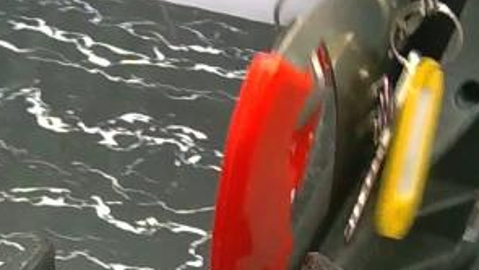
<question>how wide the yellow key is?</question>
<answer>1.1 centimetres</answer>
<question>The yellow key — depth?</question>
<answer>16.8 centimetres</answer>
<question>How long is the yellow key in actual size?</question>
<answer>4.9 centimetres</answer>
